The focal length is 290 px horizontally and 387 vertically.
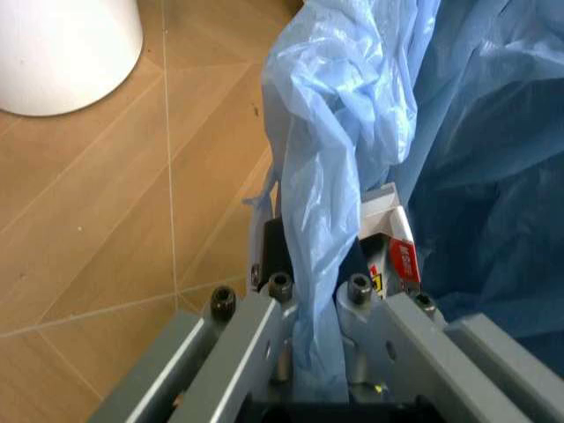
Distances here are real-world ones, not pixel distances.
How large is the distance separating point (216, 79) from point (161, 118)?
14.1 centimetres

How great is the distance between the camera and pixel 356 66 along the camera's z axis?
8.9 cm

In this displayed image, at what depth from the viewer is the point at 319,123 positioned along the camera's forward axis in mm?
78

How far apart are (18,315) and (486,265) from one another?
59.1 centimetres

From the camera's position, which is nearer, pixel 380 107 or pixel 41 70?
pixel 380 107

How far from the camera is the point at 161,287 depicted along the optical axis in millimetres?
463

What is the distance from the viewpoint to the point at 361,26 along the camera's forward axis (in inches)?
3.59

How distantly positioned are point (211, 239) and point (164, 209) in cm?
9.7

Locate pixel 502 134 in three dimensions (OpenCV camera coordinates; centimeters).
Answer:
(13.5, -3.6, 17.2)

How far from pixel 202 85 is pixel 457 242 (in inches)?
22.57

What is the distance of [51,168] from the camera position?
1.714 ft

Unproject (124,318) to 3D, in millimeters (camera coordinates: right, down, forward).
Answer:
(-241, 121, 439)

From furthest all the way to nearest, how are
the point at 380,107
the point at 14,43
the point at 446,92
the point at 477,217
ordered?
the point at 14,43, the point at 477,217, the point at 446,92, the point at 380,107

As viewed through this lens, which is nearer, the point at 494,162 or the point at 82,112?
the point at 494,162

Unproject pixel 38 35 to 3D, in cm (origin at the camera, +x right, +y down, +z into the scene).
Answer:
(-40.3, -22.3, 47.0)

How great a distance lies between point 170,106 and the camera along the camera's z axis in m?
0.608

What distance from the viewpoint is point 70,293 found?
44.4 centimetres

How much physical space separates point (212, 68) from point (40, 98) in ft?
1.098

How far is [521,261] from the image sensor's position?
18.7 cm

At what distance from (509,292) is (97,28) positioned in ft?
2.176

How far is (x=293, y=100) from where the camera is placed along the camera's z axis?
0.259 feet

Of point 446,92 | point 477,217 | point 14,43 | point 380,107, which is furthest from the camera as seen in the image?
point 14,43

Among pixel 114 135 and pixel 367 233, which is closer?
pixel 367 233
